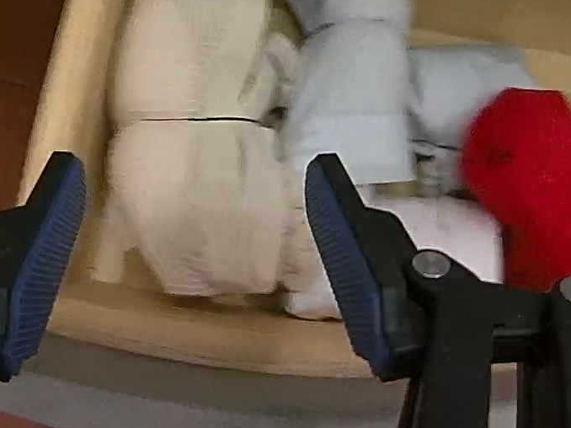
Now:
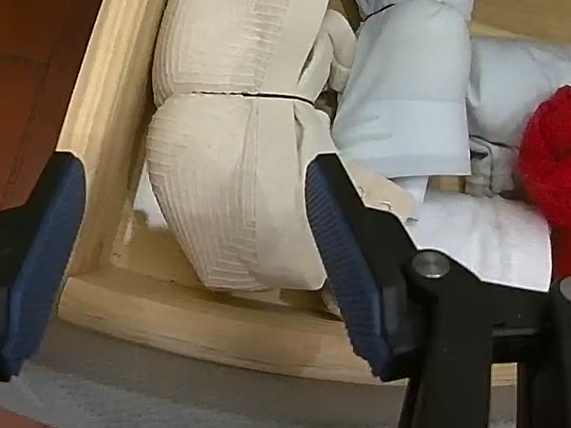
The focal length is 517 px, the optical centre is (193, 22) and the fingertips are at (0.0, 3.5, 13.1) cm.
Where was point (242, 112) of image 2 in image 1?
[191, 135]
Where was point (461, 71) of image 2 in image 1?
[400, 83]
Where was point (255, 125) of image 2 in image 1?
[204, 147]
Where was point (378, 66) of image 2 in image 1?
[319, 83]
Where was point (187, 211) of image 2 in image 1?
[148, 227]
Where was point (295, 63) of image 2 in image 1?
[237, 88]
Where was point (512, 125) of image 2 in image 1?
[455, 129]
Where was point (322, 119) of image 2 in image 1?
[268, 136]
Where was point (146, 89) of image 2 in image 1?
[104, 117]
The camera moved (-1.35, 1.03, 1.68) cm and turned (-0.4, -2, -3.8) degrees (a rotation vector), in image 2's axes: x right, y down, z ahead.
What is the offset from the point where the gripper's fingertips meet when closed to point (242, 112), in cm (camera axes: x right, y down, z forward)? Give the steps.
Same point in image 1: (191, 135)
Lens distortion: small
Without the rotation = (191, 135) rotated by (0.4, 2, 3.8) degrees = (202, 131)
Disparity in x = 202 − 242 = -40 px
Pixels from centre = 202 − 193 = 9 px
Depth = (focal length × move right − pixels from centre × move ahead) ÷ disparity = (517 × (-1.35) − 9 × 1.68) ÷ (-40) = (-697.95 − 15.12) ÷ (-40) = -713.07 ÷ (-40) = 17.8 cm
Right of the camera = (x − centre x) × depth ÷ focal length = (242 − 193) × 17.8 ÷ 517 = 1.7 cm
Down from the camera = (y − centre y) × depth ÷ focal length = (112 − 22) × 17.8 ÷ 517 = 3.1 cm
Offset = (right, down, depth) − fingertips = (1.7, 3.1, 17.8) − (0.0, 3.5, 13.1) = (1.7, -0.4, 4.7) cm
Between the fingers? no
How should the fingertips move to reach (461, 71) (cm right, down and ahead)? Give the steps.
Same point in image 1: (400, 83)
Lens distortion: too large to triangulate
Depth ≈ 17.6 cm
Right of the camera ≈ 10.1 cm
Down from the camera ≈ 1.9 cm
Offset = (right, down, depth) − fingertips = (10.1, 1.9, 17.6) − (0.0, 3.5, 13.1) = (10.1, -1.6, 4.5) cm
Between the fingers? no
